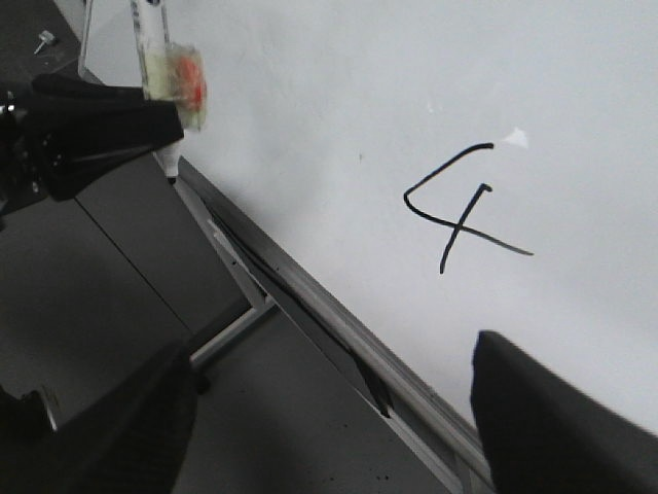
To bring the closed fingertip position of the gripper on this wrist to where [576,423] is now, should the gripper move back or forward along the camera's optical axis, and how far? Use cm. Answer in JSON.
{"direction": "back", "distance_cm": 4.2}

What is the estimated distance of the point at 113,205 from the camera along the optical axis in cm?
100.0

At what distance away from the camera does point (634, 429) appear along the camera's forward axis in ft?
0.24

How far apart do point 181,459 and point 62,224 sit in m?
0.99

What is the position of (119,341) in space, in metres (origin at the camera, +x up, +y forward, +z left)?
(-0.245, 1.186, 0.500)

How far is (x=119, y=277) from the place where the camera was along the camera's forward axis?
43.09 inches

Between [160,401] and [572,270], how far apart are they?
20.9cm

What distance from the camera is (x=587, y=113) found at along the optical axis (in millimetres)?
234

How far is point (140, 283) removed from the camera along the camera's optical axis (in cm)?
113.4

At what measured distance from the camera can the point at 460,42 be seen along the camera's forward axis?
0.28m

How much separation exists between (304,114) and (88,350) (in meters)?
0.99

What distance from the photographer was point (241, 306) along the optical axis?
1.36 m

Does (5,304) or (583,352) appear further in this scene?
(5,304)

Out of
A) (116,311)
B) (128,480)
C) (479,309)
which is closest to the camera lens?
(128,480)

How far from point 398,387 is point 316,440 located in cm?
96.1

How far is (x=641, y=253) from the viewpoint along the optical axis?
0.22 metres

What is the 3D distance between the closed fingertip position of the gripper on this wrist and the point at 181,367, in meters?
0.04

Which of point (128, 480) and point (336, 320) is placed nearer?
point (128, 480)

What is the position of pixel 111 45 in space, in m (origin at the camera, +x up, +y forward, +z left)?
(0.258, 0.689, 0.300)

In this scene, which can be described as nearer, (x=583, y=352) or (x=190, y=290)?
(x=583, y=352)

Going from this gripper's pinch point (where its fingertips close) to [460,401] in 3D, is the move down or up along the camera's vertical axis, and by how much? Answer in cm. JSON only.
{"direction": "down", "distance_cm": 6.4}

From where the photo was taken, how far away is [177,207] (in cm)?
108.7

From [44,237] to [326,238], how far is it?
78.9cm

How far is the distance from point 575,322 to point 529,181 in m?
0.07

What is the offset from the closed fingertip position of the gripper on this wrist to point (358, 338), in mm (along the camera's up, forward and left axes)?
(-39, 232, -17)

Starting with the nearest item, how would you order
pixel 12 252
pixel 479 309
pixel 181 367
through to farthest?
pixel 181 367 → pixel 479 309 → pixel 12 252

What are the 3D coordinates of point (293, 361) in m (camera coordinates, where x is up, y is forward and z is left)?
(-0.335, 1.346, 0.106)
